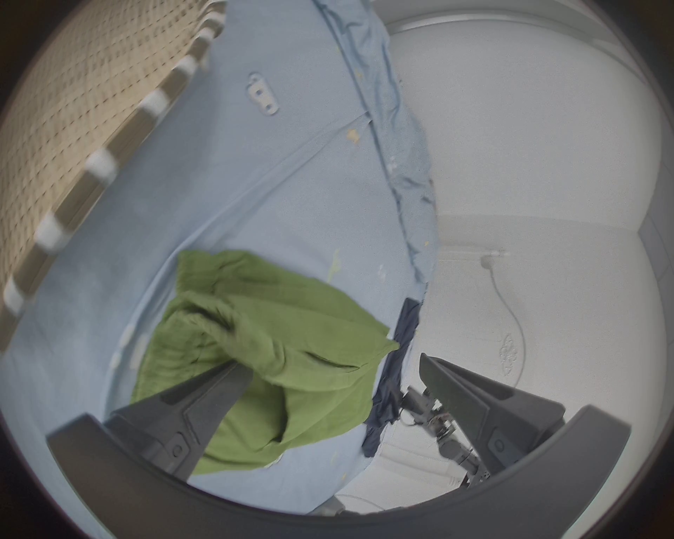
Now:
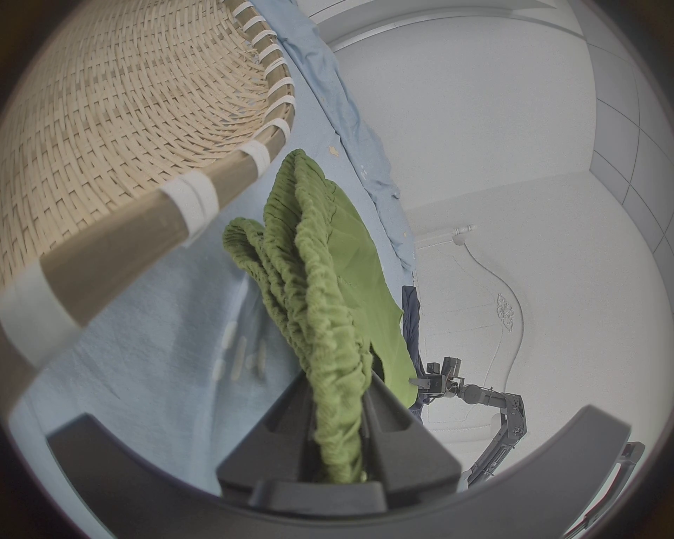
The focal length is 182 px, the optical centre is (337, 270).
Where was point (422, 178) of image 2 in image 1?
[466, 186]
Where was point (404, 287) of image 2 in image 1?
[408, 300]
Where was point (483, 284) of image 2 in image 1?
[496, 317]
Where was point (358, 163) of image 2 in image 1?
[387, 154]
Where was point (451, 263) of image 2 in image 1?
[471, 284]
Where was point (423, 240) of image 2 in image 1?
[449, 252]
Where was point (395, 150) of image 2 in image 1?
[444, 149]
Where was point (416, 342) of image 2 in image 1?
[401, 359]
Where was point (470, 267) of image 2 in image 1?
[489, 296]
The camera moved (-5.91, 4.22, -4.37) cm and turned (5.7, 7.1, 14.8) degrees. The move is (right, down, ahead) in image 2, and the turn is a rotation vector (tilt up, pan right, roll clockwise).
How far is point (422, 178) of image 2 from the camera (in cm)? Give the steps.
Match in image 1: (466, 186)
Lens distortion: too large to triangulate
Depth ≈ 148.0 cm
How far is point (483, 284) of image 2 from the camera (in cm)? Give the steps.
Match in image 1: (496, 317)
Lens distortion: too large to triangulate
Depth ≈ 96.1 cm
